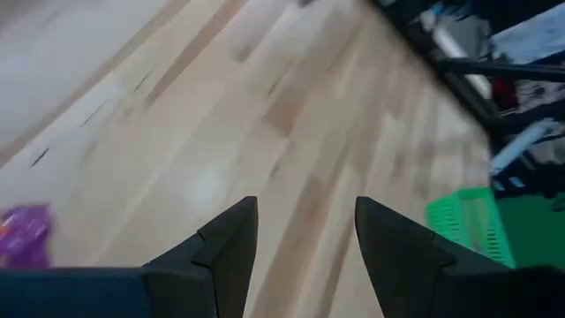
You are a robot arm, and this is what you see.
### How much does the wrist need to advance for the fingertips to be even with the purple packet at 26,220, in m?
0.073 m.

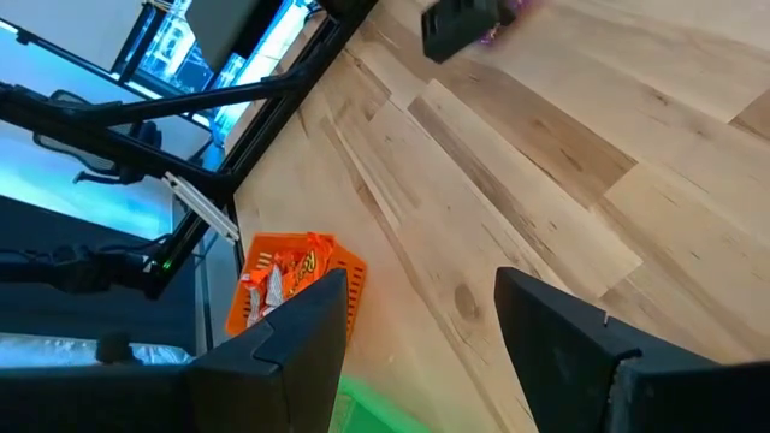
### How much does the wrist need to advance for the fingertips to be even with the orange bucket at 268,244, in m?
0.302 m.

